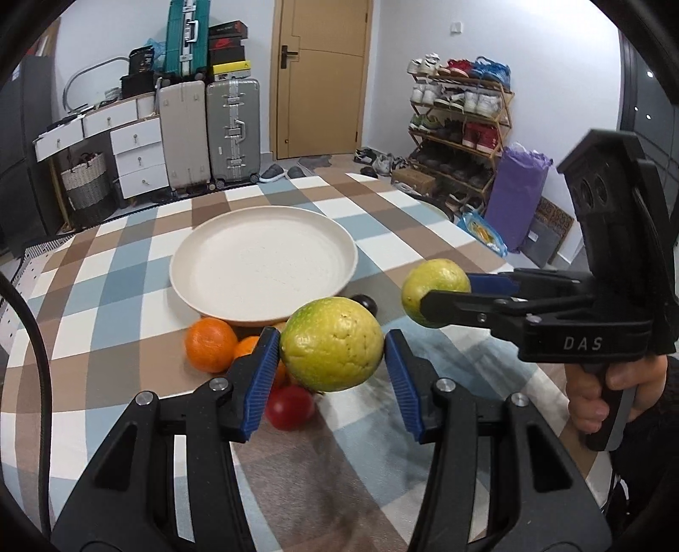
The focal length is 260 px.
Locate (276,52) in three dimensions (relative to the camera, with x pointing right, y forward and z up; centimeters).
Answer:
(-51.9, 176.9, 197.2)

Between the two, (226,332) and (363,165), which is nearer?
(226,332)

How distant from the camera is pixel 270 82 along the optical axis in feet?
6.391

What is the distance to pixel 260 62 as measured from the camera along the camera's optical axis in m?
1.768

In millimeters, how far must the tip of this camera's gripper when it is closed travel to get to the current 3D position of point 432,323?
71

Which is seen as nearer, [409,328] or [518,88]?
[409,328]

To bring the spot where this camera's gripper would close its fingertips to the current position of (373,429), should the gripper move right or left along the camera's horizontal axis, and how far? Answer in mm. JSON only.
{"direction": "right", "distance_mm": 28}

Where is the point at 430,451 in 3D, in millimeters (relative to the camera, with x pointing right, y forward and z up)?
(66, 134, -125)

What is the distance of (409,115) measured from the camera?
213.7 cm

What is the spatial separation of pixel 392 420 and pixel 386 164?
2.253m

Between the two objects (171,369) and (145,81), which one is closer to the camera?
(171,369)

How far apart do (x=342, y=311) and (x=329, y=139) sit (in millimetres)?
2891

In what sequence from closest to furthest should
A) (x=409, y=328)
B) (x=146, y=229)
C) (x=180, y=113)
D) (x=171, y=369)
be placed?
(x=171, y=369)
(x=409, y=328)
(x=146, y=229)
(x=180, y=113)

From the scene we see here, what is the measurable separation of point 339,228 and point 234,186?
5.599 ft

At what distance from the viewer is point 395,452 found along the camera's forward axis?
0.136 meters

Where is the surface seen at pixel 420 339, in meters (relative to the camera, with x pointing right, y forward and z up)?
(0.078, 0.215, -0.065)

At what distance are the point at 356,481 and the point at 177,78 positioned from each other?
2.025 m

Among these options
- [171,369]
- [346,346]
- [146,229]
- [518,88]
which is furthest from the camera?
[518,88]

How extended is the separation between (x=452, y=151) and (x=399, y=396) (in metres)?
1.975

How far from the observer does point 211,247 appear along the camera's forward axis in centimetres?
29.2

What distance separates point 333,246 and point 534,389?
0.268 metres

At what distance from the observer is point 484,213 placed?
1.432 metres

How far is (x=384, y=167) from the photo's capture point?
213.9cm

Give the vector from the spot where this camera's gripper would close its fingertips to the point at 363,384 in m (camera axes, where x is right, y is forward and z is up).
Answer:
(0.023, 0.048, -0.053)

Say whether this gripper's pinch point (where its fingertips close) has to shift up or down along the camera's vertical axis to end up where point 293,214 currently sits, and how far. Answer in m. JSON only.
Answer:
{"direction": "up", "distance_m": 0.103}

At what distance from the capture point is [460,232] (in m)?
0.383

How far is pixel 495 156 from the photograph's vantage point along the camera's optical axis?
4.092ft
